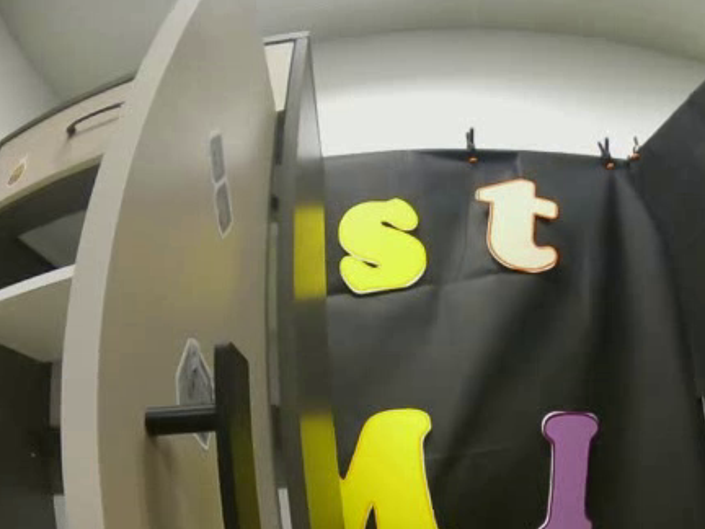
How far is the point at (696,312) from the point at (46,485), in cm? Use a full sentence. The straight-line distance between the point at (696,312) and the point at (46,485) is 126.2 cm.
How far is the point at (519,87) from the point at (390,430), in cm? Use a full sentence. The straight-line distance between the point at (519,87) and the point at (390,430) is 109.6 cm.
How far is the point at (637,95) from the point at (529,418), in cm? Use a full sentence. The straight-line distance between the point at (637,95) and the point at (529,418) is 119.4 cm.
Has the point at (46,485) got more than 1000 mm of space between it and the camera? No.
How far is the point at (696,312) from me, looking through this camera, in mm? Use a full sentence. From the lens, the point at (696,312) is about 805 mm away.
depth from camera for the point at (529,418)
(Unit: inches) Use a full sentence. The camera sees the point at (529,418) at a depth of 30.5 in.
